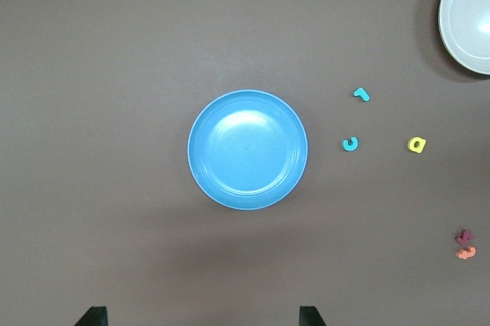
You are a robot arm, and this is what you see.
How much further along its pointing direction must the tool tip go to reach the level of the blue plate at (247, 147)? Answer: 15.5 in from the fingertips.
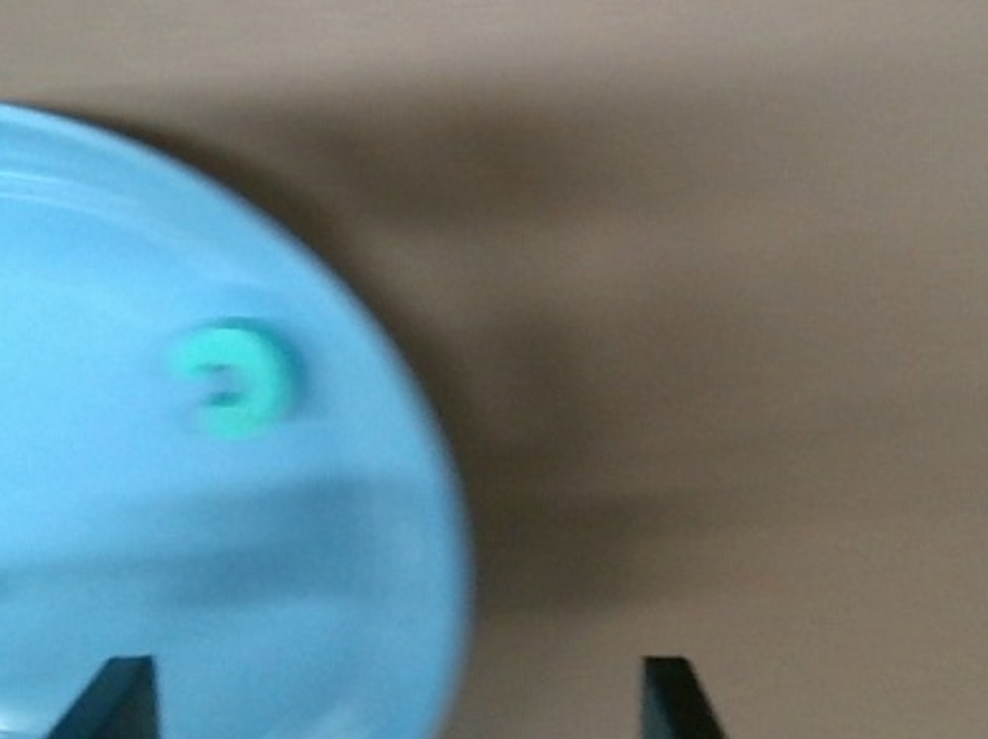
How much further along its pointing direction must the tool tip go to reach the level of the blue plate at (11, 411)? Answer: 1.8 in from the fingertips.
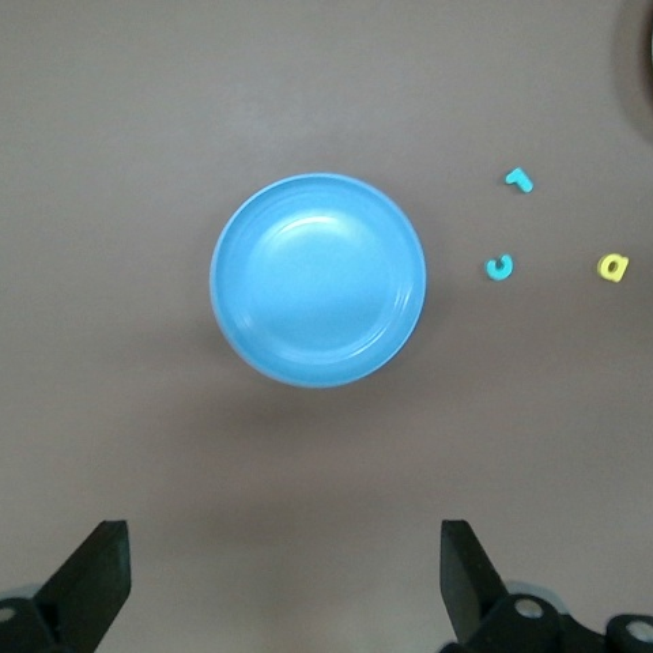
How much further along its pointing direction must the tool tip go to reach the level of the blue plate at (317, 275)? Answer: 13.6 in from the fingertips.
